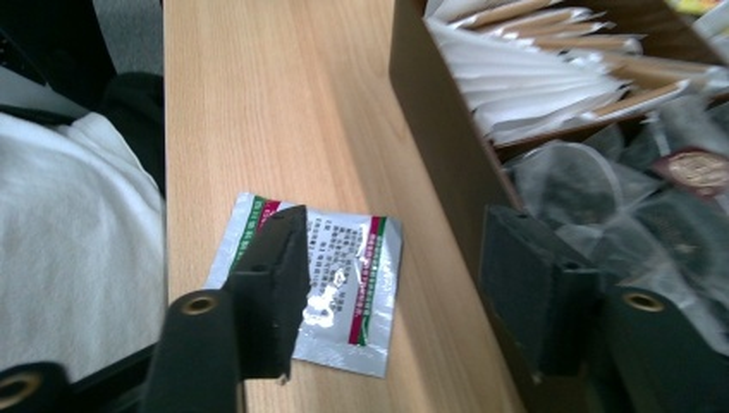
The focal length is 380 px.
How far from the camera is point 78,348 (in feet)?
0.46

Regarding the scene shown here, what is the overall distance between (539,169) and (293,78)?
0.15m

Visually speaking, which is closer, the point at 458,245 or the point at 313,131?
the point at 458,245

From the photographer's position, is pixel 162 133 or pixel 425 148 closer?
pixel 425 148

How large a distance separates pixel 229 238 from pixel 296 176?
0.148ft

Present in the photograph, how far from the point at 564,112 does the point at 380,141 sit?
0.297 ft

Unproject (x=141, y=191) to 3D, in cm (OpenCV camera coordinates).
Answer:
(-13.0, -0.8, 21.7)

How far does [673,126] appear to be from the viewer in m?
0.14

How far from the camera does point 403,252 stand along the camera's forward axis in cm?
17.6

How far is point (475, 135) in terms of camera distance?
0.13 m

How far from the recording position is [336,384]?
0.15m

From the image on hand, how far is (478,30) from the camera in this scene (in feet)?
0.64

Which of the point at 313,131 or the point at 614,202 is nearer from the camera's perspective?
the point at 614,202

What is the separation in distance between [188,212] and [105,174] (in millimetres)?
52

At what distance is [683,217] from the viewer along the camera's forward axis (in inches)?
4.87

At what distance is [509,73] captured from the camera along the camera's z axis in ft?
0.51

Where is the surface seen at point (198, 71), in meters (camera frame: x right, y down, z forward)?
(-0.100, -0.082, 0.226)

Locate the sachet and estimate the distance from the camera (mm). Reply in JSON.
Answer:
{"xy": [349, 284], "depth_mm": 165}
